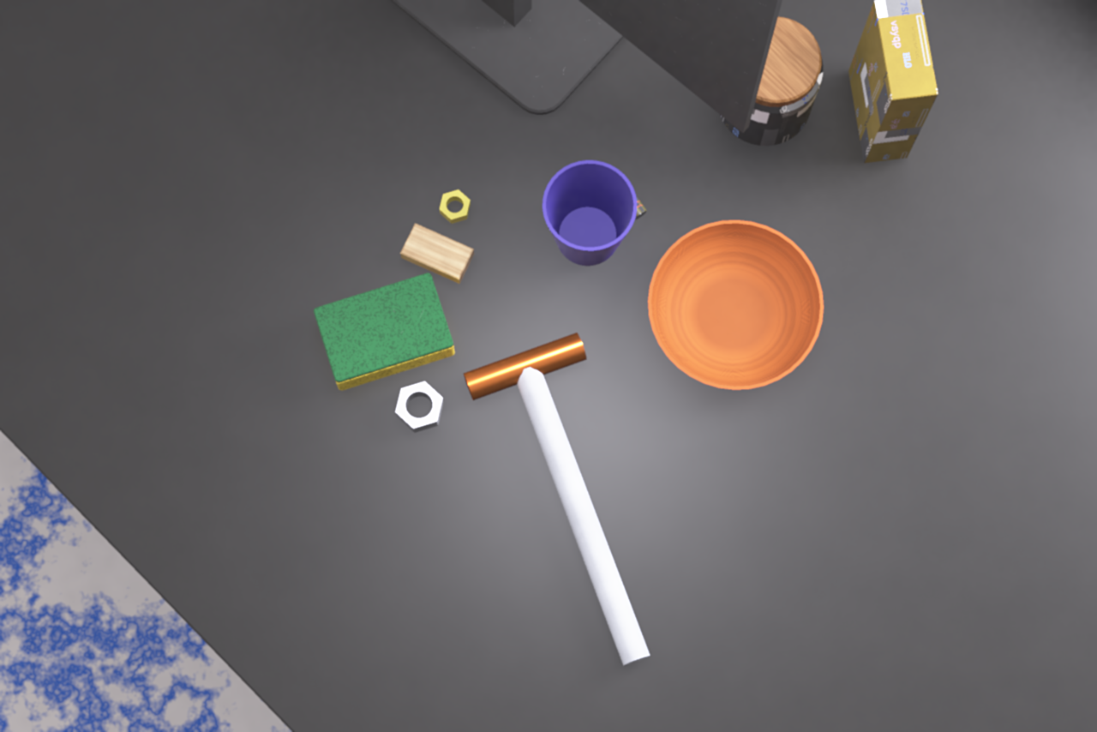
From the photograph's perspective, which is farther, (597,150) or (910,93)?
(597,150)

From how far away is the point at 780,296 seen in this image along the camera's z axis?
211.9cm

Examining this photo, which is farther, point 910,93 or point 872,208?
point 872,208

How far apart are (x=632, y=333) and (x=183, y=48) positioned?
50.6cm

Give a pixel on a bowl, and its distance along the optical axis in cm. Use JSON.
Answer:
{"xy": [735, 304], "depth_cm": 211.9}

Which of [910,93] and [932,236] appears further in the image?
[932,236]

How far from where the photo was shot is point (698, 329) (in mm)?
2113

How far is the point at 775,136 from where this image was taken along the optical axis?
212.9 centimetres

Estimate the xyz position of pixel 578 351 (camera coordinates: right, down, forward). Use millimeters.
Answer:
(27, -14, 2087)

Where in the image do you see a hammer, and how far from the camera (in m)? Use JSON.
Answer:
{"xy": [566, 475], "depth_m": 2.060}

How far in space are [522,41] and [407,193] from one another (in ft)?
0.60

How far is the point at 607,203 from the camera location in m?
2.12

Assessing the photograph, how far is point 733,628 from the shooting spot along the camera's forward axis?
80.86 inches

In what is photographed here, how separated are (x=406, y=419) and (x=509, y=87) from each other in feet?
1.09

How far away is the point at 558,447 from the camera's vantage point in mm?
2065

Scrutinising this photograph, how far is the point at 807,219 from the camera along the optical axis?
2143 mm

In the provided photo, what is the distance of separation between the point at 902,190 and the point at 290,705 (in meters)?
0.73

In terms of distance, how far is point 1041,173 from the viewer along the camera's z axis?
7.067 ft

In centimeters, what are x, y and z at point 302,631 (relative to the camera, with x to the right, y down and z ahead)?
(-21.9, 23.6, 205.2)
